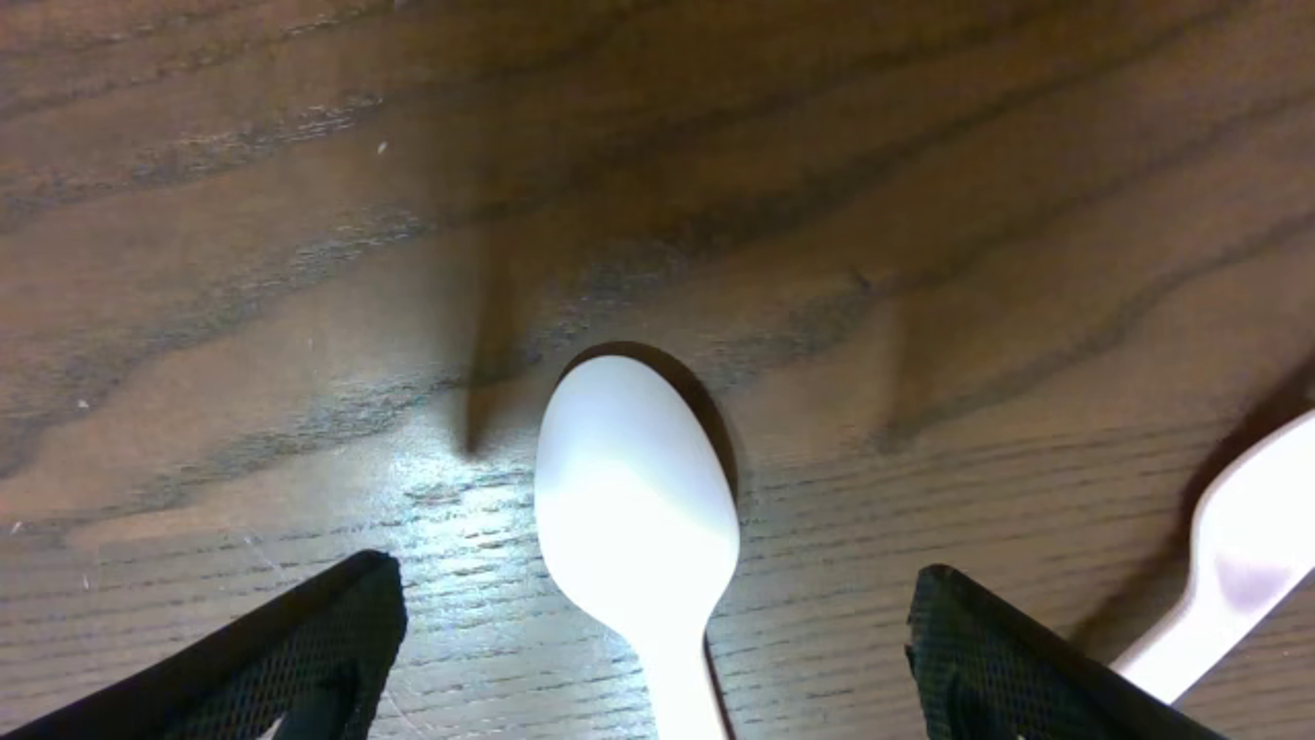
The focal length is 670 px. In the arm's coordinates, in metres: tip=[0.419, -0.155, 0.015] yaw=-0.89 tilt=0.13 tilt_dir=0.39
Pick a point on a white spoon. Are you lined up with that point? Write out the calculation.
White spoon: pixel (631, 492)
Where the gripper would land: (646, 536)
Gap right in the image ~ -0.002 m
Gap up in the image ~ 0.008 m
Image right, in the arm's axes = (cos(yaw), sin(yaw)) = (cos(-0.89), sin(-0.89)) = (0.629, -0.777)
Image up, in the arm's axes = (-sin(yaw), cos(yaw)) = (0.777, 0.629)
Move = gap right * image right + gap up * image up = -0.002 * (0.629, -0.777) + 0.008 * (0.777, 0.629) = (0.005, 0.007) m
Target = tip + move = (0.419, -0.155) + (0.005, 0.007) = (0.424, -0.148) m
Distance to move = sqrt(0.005**2 + 0.007**2) = 0.009 m
Lined up (within 0.02 m)? 0.009 < 0.02, so yes
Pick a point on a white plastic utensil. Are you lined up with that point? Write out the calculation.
White plastic utensil: pixel (1254, 523)
Where the gripper would land: (646, 536)
Gap right in the image ~ 0.105 m
Gap up in the image ~ 0.002 m
Image right, in the arm's axes = (cos(yaw), sin(yaw)) = (cos(-0.89), sin(-0.89)) = (0.629, -0.777)
Image up, in the arm's axes = (-sin(yaw), cos(yaw)) = (0.777, 0.629)
Move = gap right * image right + gap up * image up = 0.105 * (0.629, -0.777) + 0.002 * (0.777, 0.629) = (0.068, -0.080) m
Target = tip + move = (0.419, -0.155) + (0.068, -0.080) = (0.487, -0.235) m
Distance to move = sqrt(0.068**2 + (-0.080)**2) = 0.105 m
Lined up (within 0.02 m)? 0.105 >= 0.02, so no
